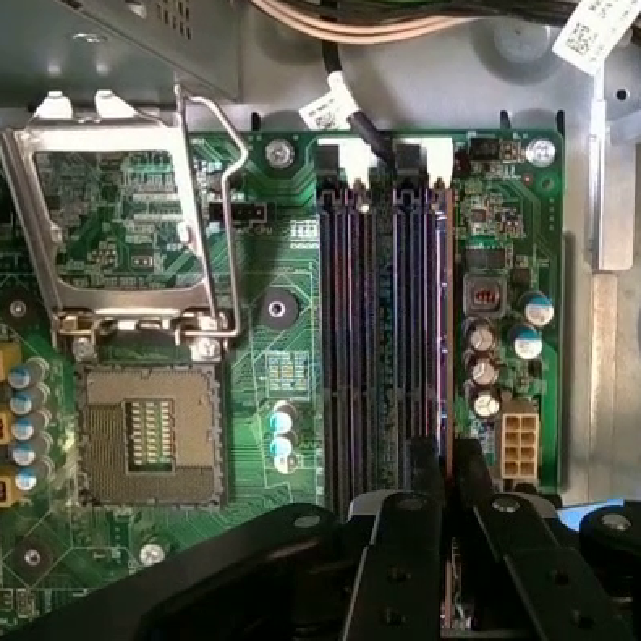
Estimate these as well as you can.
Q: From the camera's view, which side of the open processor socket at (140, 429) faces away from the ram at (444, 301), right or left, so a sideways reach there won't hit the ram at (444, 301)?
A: Left
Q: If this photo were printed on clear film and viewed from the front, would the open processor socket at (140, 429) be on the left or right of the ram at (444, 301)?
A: Left
